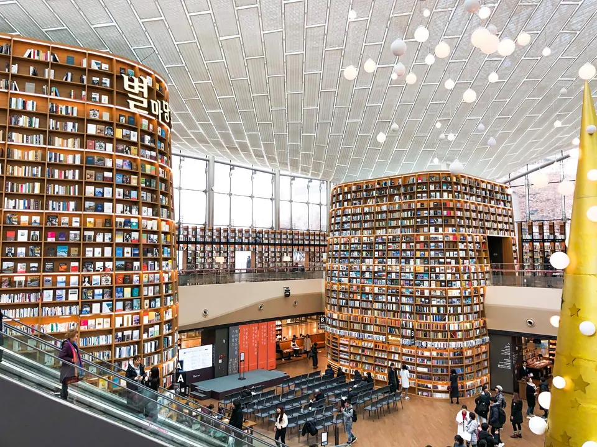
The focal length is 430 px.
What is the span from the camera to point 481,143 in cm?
1420

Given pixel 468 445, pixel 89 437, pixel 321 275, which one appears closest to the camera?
pixel 89 437

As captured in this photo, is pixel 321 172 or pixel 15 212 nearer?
pixel 15 212

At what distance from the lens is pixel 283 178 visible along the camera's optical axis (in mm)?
25078

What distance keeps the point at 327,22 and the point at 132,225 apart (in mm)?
4894

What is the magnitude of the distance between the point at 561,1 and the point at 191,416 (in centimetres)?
803

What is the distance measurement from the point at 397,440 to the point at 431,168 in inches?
490

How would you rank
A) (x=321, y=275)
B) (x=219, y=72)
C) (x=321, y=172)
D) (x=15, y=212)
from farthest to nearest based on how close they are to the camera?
(x=321, y=172)
(x=321, y=275)
(x=219, y=72)
(x=15, y=212)

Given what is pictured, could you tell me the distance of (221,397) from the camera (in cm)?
1154

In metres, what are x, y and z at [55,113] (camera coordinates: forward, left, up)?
(6.74, 3.83, 1.74)

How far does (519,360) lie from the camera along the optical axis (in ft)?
41.9

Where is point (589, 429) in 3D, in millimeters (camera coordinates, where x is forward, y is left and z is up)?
(1978, -1341, -951)

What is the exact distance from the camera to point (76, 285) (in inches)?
268

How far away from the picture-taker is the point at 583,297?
82.7 inches

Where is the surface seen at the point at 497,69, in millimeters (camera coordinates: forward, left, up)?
(9141, -4236, 3281)

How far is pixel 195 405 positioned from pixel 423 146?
450 inches

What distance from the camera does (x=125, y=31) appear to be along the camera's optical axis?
25.5ft

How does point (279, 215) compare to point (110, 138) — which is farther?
point (279, 215)

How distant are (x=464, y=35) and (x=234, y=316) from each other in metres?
9.76

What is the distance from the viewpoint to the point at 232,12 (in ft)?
23.7

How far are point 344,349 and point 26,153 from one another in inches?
416

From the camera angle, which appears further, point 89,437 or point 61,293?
point 61,293

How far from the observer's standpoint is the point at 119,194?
7.22 m
